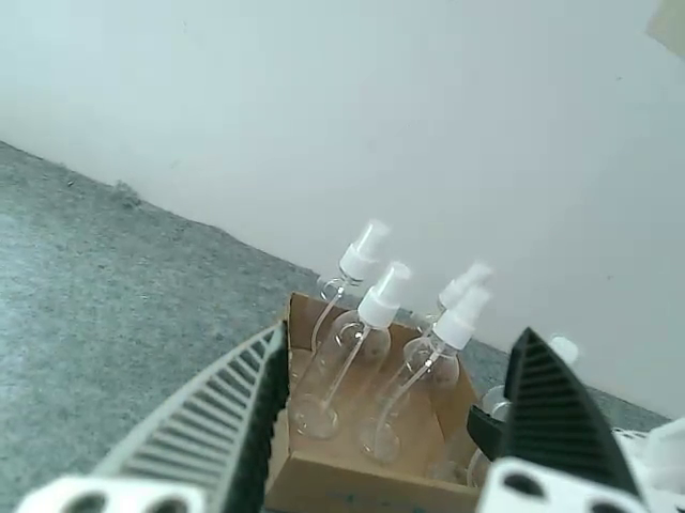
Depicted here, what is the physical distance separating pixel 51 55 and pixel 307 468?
0.45m

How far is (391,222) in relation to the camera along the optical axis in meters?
0.52

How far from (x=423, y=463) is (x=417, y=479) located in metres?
0.09

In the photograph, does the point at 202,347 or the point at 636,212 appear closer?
the point at 202,347

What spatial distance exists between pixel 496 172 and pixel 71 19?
1.410 ft

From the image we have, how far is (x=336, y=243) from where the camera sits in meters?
0.53

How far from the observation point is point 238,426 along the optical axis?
9.1cm

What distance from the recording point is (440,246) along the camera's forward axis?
52.7 cm

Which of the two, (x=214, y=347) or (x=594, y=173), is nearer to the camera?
(x=214, y=347)

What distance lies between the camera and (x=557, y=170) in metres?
0.48

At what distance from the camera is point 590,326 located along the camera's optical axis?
0.56m

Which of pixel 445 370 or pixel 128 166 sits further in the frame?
pixel 128 166

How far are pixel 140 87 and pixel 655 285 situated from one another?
1.894 feet

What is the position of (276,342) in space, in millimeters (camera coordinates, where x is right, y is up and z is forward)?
(-16, -21, 119)

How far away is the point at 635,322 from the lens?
0.55 metres

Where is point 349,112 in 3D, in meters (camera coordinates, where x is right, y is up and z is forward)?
(0.008, 0.142, 0.469)

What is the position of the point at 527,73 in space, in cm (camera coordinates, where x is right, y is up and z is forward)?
(17.0, 16.9, 44.3)

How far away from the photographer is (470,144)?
475 mm

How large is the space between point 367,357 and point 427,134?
251 mm

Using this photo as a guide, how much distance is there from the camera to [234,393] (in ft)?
0.32

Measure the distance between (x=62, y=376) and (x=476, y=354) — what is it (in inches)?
16.06
